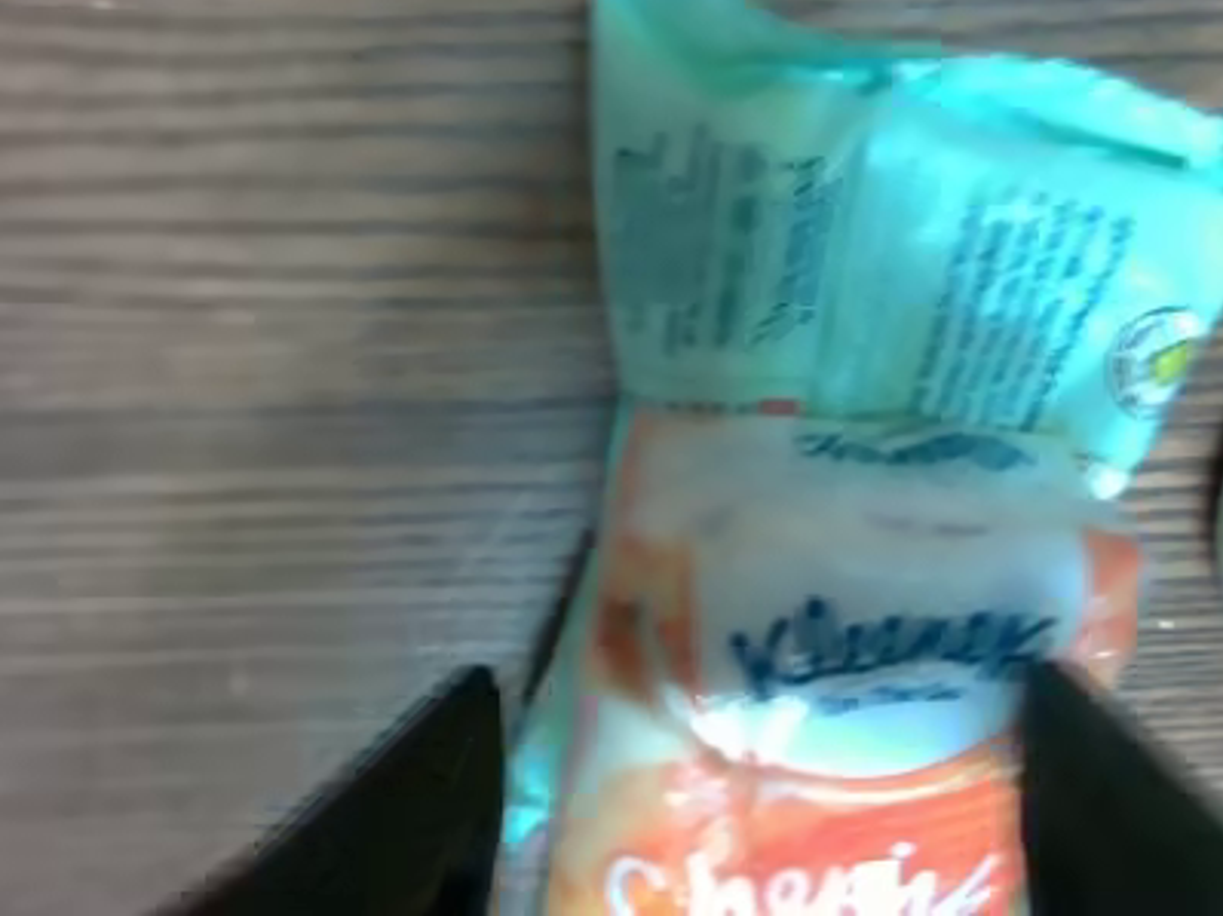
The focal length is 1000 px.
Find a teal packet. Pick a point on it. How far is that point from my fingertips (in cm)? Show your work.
Where the fingertips would meet: pixel (738, 720), depth ~ 9.5 cm
Teal packet: pixel (933, 231), depth ~ 9.8 cm
Ahead = object depth - fingertip depth = 9.8 - 9.5 = 0.3 cm
Right of the fingertips ~ 1.9 cm
Down from the fingertips ~ -4.7 cm
Distance = sqrt(ahead**2 + right**2 + down**2) = sqrt(0.3**2 + 1.9**2 + (-4.7)**2) = 5.1 cm
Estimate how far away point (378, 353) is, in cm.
13.5
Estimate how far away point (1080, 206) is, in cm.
9.9
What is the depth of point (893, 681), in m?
0.086
